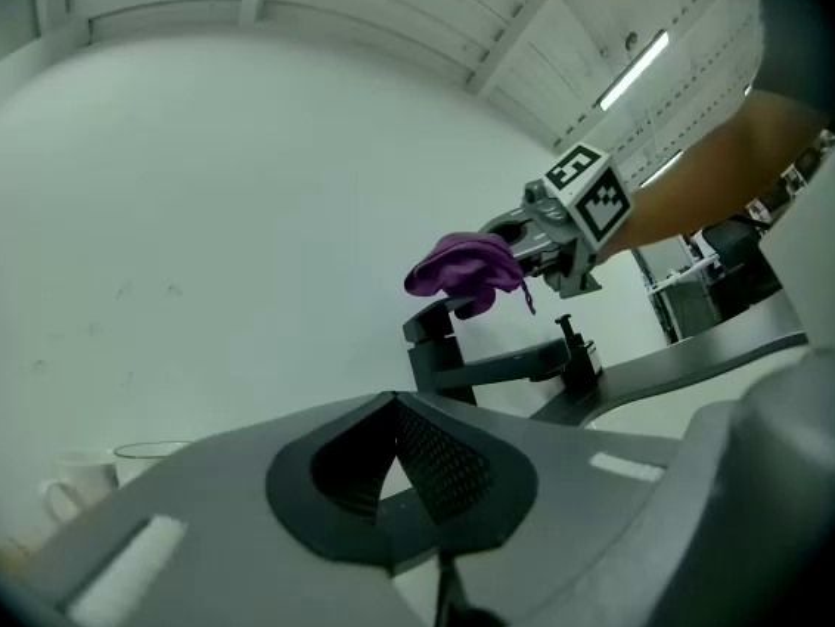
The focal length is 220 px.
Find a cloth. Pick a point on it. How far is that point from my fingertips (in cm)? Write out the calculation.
Where the fingertips would meet: pixel (411, 388), depth ~ 11.0 cm
Cloth: pixel (465, 267), depth ~ 19.0 cm
Ahead = object depth - fingertip depth = 19.0 - 11.0 = 8.0 cm
Right of the fingertips ~ 5.3 cm
Down from the fingertips ~ -7.0 cm
Straight-line distance = sqrt(ahead**2 + right**2 + down**2) = sqrt(8.0**2 + 5.3**2 + (-7.0)**2) = 11.9 cm
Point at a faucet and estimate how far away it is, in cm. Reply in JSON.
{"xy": [490, 369], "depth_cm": 14.3}
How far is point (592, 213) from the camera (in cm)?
16.4
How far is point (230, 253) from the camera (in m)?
0.236
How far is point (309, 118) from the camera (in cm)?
42.4
